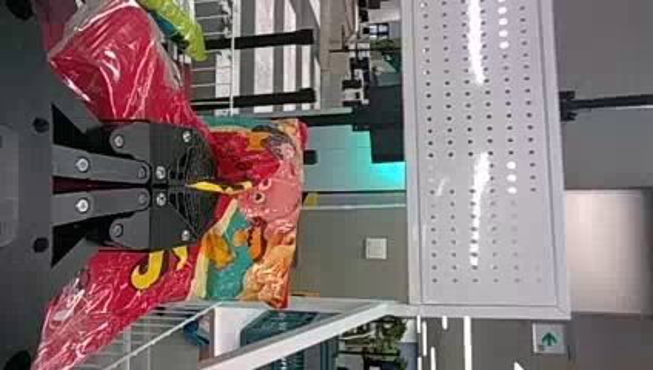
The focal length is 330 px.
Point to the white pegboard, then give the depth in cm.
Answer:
(493, 232), 42.1 cm

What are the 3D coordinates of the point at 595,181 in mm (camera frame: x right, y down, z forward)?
(1762, -27, 2187)

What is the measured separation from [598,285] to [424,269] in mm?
1832

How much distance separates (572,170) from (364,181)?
1.533m

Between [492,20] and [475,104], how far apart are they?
0.391 ft

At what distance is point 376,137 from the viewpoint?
140.3 centimetres

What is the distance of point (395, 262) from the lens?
1954mm

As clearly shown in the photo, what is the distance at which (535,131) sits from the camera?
16.77 inches

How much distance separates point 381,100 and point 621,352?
216.7 centimetres

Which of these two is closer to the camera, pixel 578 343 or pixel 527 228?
pixel 527 228

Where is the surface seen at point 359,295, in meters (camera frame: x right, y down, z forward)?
(0.181, 0.653, 1.977)

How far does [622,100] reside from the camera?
1.162 m

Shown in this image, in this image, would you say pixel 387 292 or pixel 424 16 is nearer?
pixel 424 16

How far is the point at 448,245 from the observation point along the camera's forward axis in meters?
0.427

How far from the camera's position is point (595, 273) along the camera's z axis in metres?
1.707

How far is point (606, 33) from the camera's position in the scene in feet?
7.968

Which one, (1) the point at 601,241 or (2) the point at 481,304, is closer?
(2) the point at 481,304

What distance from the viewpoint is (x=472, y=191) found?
1.416 ft

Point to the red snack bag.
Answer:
(122, 62)
